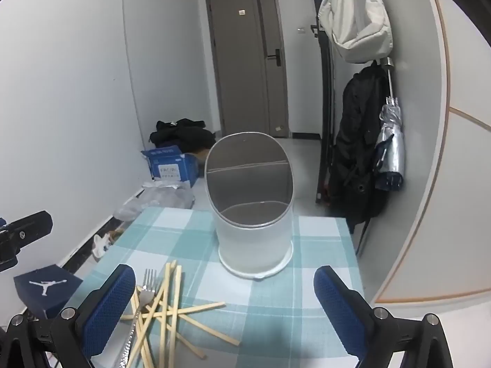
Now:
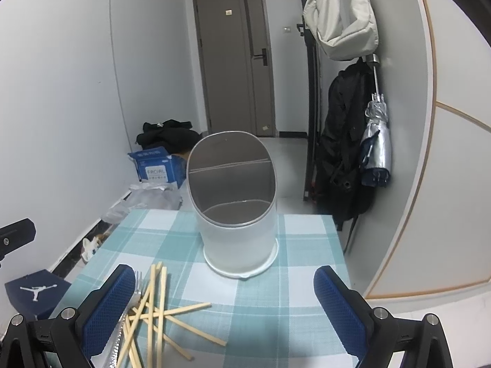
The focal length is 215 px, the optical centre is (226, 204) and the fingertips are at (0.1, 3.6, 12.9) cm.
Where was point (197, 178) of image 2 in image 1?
[215, 178]
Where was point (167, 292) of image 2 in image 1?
[181, 291]
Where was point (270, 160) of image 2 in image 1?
[288, 162]
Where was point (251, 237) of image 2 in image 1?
[267, 238]
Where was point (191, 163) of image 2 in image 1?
[209, 162]
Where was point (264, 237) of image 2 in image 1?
[281, 238]
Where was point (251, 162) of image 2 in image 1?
[269, 164]
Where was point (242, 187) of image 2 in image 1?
[260, 188]
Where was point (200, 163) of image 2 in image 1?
[218, 163]
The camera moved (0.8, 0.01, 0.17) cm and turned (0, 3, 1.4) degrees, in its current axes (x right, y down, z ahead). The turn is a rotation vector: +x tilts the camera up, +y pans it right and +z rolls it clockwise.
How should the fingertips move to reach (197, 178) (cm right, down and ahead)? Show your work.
In image 1: (215, 178)
Lens distortion: small
Without the rotation = (215, 178) rotated by (0, -3, -1.4) degrees = (203, 178)
Parallax in x = 203 - 197 = 6 px, too small to triangulate
Estimated depth ~ 26.5 cm
Right of the camera = (x - centre x) * depth / focal length = (197 - 226) * 26.5 / 215 = -3.6 cm
Down from the camera = (y - centre y) * depth / focal length = (178 - 204) * 26.5 / 215 = -3.2 cm
Offset = (right, down, depth) - fingertips = (-3.6, -3.2, 26.5) - (0.1, 3.6, 12.9) = (-3.7, -6.8, 13.6) cm
Would the fingertips close on that exact spot? no
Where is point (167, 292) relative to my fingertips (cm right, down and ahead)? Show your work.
In image 1: (181, 291)
Lens distortion: small
Without the rotation = (181, 291) rotated by (0, -3, -1.4) degrees = (171, 293)
Parallax in x = 171 - 167 = 4 px, too small to triangulate
Estimated depth ~ 27.8 cm
Right of the camera ~ -8.3 cm
Down from the camera ~ 12.4 cm
Offset = (right, down, depth) - fingertips = (-8.3, 12.4, 27.8) - (0.1, 3.6, 12.9) = (-8.4, 8.8, 14.9) cm
Would the fingertips close on that exact spot? no
